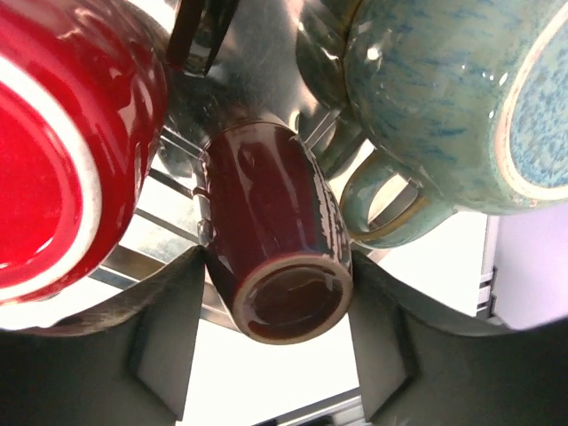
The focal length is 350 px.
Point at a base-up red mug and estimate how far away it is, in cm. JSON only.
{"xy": [272, 234], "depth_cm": 11.3}
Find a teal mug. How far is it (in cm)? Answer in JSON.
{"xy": [456, 83], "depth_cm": 9.7}
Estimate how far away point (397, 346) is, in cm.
8.7
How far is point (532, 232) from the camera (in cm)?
26.6
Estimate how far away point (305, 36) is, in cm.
15.8
